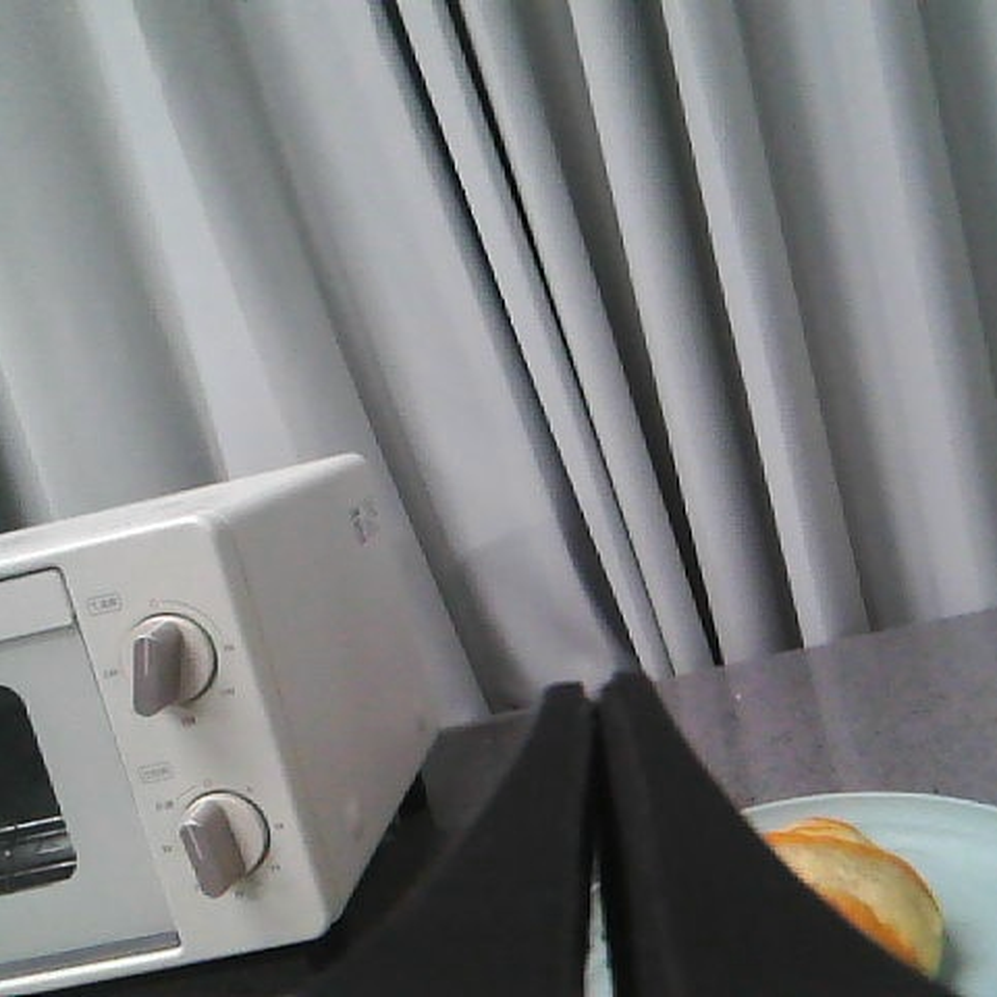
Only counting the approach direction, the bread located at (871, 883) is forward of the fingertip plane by 6.5 in.
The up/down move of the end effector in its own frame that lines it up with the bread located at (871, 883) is 6.7 in down.
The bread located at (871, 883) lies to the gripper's right.
